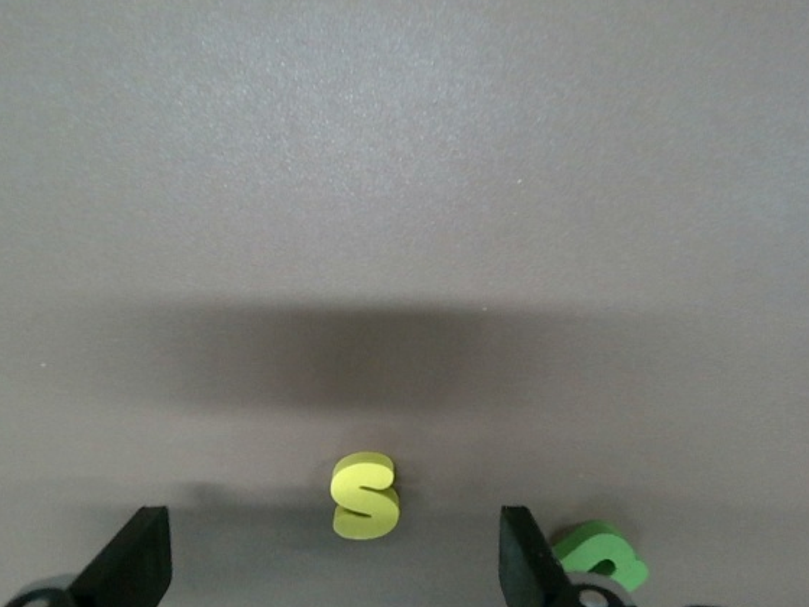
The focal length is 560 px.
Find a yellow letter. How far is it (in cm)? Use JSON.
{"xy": [361, 477], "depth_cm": 16.5}
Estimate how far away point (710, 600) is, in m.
0.180
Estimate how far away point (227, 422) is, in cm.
16.7
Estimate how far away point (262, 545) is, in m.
0.173
